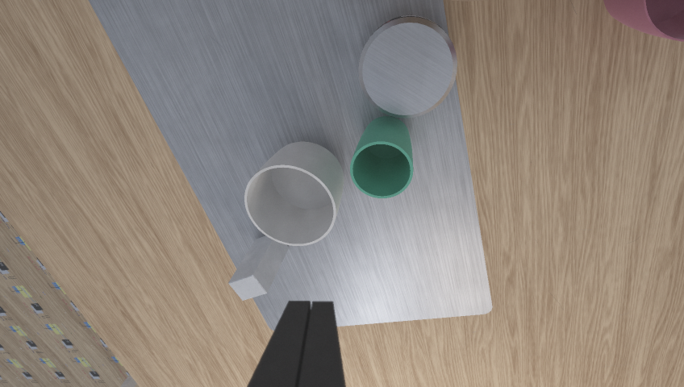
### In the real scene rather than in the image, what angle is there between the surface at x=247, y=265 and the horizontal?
About 90°

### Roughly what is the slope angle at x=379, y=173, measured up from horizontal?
About 88°

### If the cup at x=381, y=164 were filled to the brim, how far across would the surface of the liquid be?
About 50 mm

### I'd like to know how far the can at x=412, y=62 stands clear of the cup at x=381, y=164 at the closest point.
About 8 mm

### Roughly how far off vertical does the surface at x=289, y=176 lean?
About 90°

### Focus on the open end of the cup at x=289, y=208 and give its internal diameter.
About 89 mm

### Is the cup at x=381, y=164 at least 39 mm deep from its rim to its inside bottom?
Yep

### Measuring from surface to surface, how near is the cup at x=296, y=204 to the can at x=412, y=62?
About 76 mm

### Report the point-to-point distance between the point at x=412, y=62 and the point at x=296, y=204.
About 214 mm

